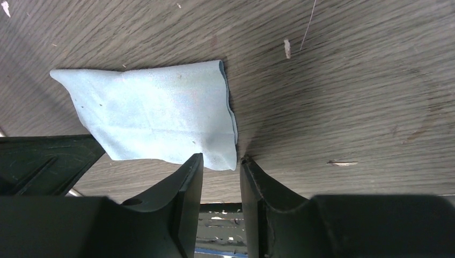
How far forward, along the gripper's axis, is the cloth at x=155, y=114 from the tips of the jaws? 1.0 in
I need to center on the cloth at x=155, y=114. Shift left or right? Left
